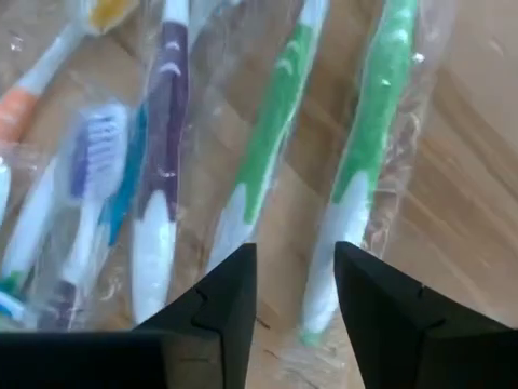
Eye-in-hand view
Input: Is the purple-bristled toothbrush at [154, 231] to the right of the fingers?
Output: no
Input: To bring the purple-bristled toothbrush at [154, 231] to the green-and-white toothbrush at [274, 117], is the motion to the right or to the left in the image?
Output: right
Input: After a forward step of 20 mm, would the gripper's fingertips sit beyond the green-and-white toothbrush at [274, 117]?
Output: yes
